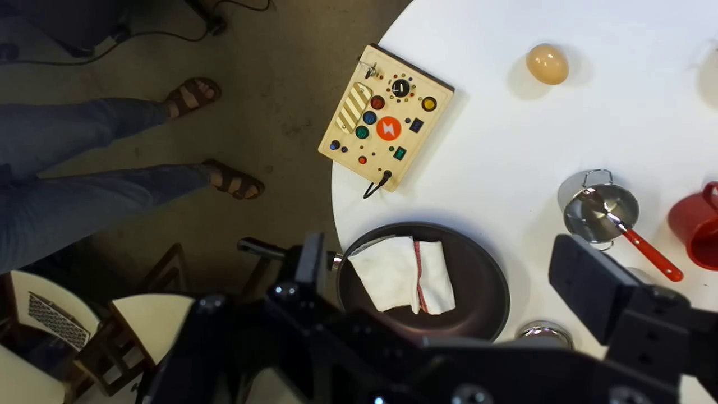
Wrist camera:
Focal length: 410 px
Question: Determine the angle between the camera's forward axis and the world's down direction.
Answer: around 30°

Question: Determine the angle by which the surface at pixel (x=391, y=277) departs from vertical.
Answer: around 89°

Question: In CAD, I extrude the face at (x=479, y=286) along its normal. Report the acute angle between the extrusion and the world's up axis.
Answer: around 6°

